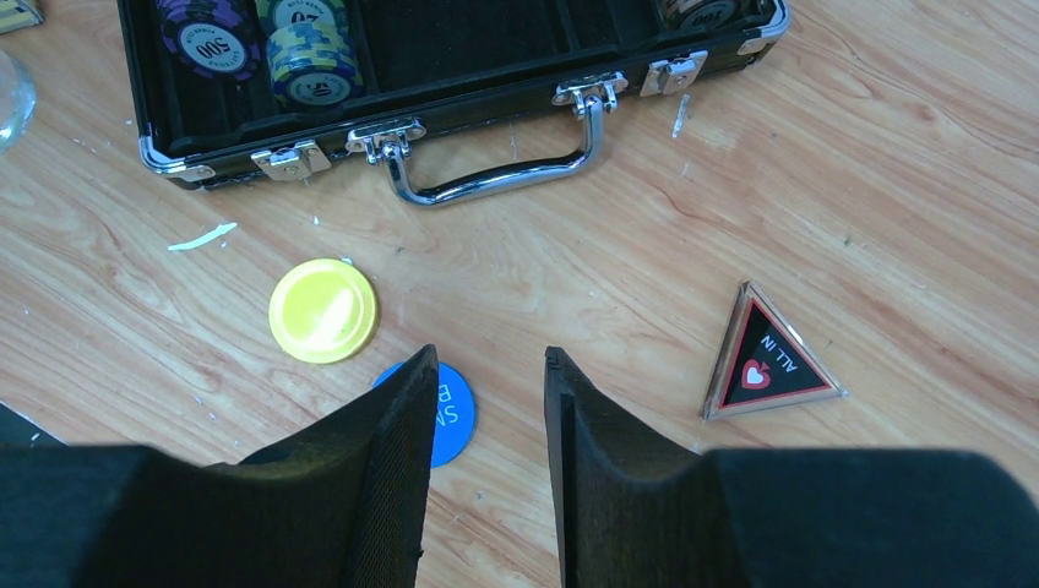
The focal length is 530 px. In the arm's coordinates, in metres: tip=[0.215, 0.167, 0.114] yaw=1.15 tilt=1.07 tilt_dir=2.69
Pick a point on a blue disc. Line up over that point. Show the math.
Blue disc: pixel (456, 404)
Going straight down, the gripper lands at: (490, 375)
Gap right in the picture ~ -0.016 m
Gap up in the picture ~ -0.014 m
Picture right, in the arm's axes = (cos(yaw), sin(yaw)) = (cos(1.15), sin(1.15)) = (0.408, 0.913)
Picture up, in the arm's axes = (-sin(yaw), cos(yaw)) = (-0.913, 0.408)
Move = gap right * picture right + gap up * picture up = -0.016 * (0.408, 0.913) + (-0.014) * (-0.913, 0.408) = (0.006, -0.020) m
New position = tip + move = (0.215, 0.167) + (0.006, -0.020) = (0.221, 0.147) m
Length of the move = sqrt(0.006**2 + (-0.020)**2) = 0.021 m
Lined up to begin with (within 0.02 m)? 0.021 >= 0.02, so no
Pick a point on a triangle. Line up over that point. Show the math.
Triangle: pixel (770, 373)
Going straight down, the gripper lands at: (490, 375)
Gap right in the picture ~ 0.133 m
Gap up in the picture ~ 0.000 m
Picture right, in the arm's axes = (cos(yaw), sin(yaw)) = (cos(1.15), sin(1.15)) = (0.408, 0.913)
Picture up, in the arm's axes = (-sin(yaw), cos(yaw)) = (-0.913, 0.408)
Move = gap right * picture right + gap up * picture up = 0.133 * (0.408, 0.913) + 0.000 * (-0.913, 0.408) = (0.054, 0.121) m
New position = tip + move = (0.215, 0.167) + (0.054, 0.121) = (0.269, 0.288) m
Length of the move = sqrt(0.054**2 + 0.121**2) = 0.133 m
Lined up to begin with (within 0.02 m)? 0.133 >= 0.02, so no
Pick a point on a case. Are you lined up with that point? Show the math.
Case: pixel (612, 52)
Going straight down, the gripper lands at: (490, 375)
Gap right in the picture ~ 0.052 m
Gap up in the picture ~ 0.141 m
Picture right, in the arm's axes = (cos(yaw), sin(yaw)) = (cos(1.15), sin(1.15)) = (0.408, 0.913)
Picture up, in the arm's axes = (-sin(yaw), cos(yaw)) = (-0.913, 0.408)
Move = gap right * picture right + gap up * picture up = 0.052 * (0.408, 0.913) + 0.141 * (-0.913, 0.408) = (-0.108, 0.105) m
New position = tip + move = (0.215, 0.167) + (-0.108, 0.105) = (0.107, 0.272) m
Length of the move = sqrt((-0.108)**2 + 0.105**2) = 0.151 m
Lined up (within 0.02 m)? 0.151 >= 0.02, so no
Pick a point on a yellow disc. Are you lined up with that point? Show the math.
Yellow disc: pixel (322, 312)
Going straight down, the gripper lands at: (490, 375)
Gap right in the picture ~ -0.079 m
Gap up in the picture ~ 0.028 m
Picture right, in the arm's axes = (cos(yaw), sin(yaw)) = (cos(1.15), sin(1.15)) = (0.408, 0.913)
Picture up, in the arm's axes = (-sin(yaw), cos(yaw)) = (-0.913, 0.408)
Move = gap right * picture right + gap up * picture up = -0.079 * (0.408, 0.913) + 0.028 * (-0.913, 0.408) = (-0.058, -0.061) m
New position = tip + move = (0.215, 0.167) + (-0.058, -0.061) = (0.157, 0.106) m
Length of the move = sqrt((-0.058)**2 + (-0.061)**2) = 0.084 m
Lined up (within 0.02 m)? 0.084 >= 0.02, so no
